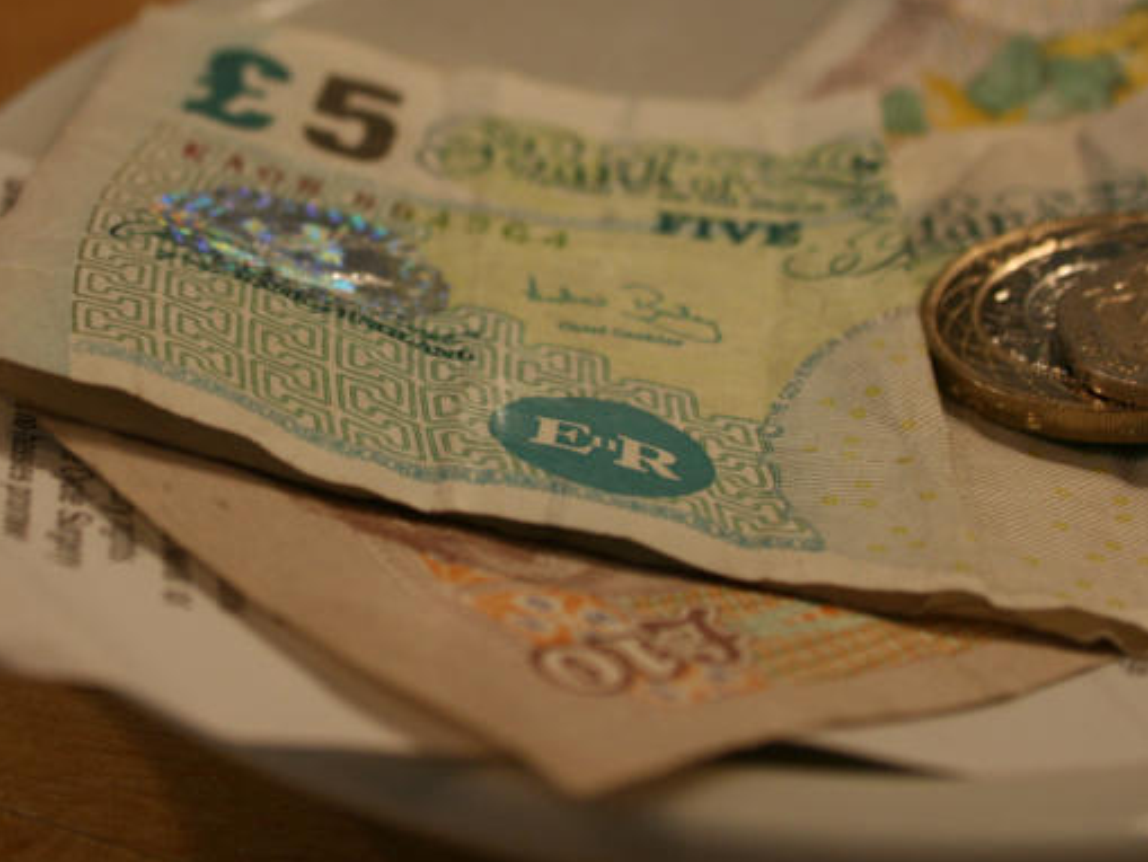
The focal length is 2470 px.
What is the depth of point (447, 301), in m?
0.240
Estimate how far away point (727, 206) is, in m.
0.259
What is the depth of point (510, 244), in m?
0.251
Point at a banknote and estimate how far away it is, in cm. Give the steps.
Pixel: (569, 630)
Opposite edges: (64, 441), (1110, 657)
Span in pixels = √((1110 - 64)² + (657 - 441)²) = 1068 px
True span ≈ 8.2 cm
Distance = focal length × true span / span in pixels = 2470 × 8.2 / 1068 = 19.0 cm
